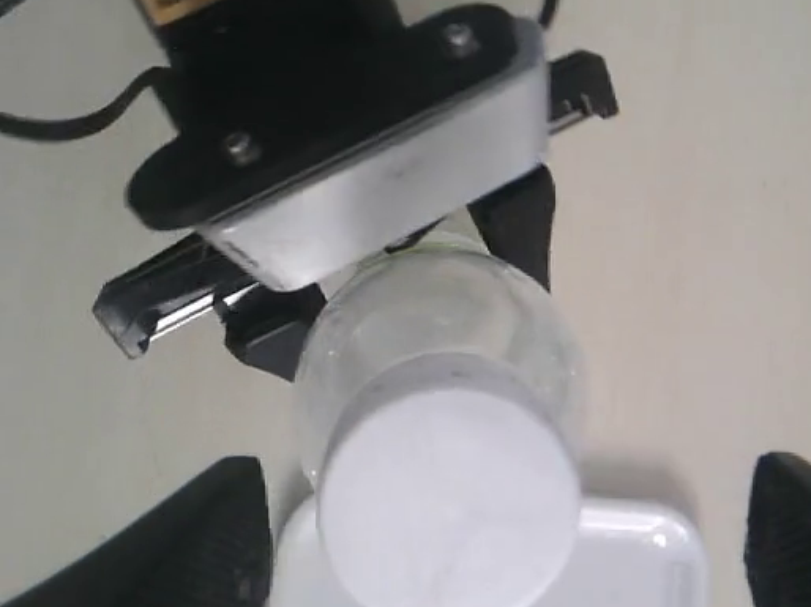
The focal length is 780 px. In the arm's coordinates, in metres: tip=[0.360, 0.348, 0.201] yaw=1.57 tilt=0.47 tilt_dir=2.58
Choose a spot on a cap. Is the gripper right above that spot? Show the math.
Cap: pixel (445, 492)
Spot straight below the gripper: (512, 512)
Error right in the picture ≈ -0.013 m
Error up in the picture ≈ 0.005 m
Picture right, in the arm's axes = (cos(yaw), sin(yaw)) = (cos(1.57), sin(1.57)) = (0.001, 1.000)
Picture up, in the arm's axes = (-sin(yaw), cos(yaw)) = (-1.000, 0.001)
Move = error right × picture right + error up × picture up = -0.013 × (0.001, 1.000) + 0.005 × (-1.000, 0.001) = (-0.005, -0.013) m
Goal = tip + move = (0.360, 0.348) + (-0.005, -0.013) = (0.355, 0.335) m
Distance to move = √((-0.005)² + (-0.013)²) = 0.014 m
Lined up (within 0.02 m)? 0.014 < 0.02, so yes
